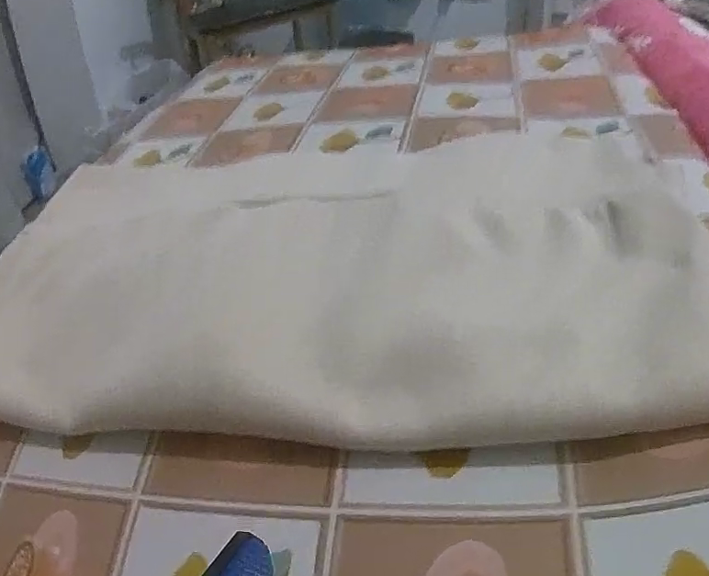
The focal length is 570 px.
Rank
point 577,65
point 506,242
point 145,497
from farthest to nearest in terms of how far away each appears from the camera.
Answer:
point 577,65
point 506,242
point 145,497

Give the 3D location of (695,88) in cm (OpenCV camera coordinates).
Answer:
(32.3, -21.6, 47.0)

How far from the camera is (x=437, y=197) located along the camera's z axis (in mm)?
317

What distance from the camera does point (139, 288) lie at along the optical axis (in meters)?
0.31

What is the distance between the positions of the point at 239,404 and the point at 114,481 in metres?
0.09

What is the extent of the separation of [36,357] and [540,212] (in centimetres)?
31.0

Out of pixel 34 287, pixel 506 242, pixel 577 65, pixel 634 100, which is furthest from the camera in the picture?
pixel 577 65

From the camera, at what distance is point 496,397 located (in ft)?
0.75

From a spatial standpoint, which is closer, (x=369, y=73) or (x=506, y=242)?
(x=506, y=242)

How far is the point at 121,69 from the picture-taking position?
1.84 metres

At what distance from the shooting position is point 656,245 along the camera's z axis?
0.28 m

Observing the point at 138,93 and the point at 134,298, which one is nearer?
the point at 134,298

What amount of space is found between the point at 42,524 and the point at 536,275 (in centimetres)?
28.7

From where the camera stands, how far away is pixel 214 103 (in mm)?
629

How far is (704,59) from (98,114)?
1.80 m

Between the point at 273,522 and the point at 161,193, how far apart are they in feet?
0.85

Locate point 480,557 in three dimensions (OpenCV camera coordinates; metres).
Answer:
(0.046, 0.104, 0.197)

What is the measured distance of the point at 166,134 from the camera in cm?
57.7

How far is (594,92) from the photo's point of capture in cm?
51.4

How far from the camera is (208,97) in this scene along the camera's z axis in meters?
0.65

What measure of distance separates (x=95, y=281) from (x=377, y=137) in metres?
0.27

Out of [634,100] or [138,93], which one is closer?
[634,100]

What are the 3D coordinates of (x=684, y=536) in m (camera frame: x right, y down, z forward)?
(0.124, 0.094, 0.174)
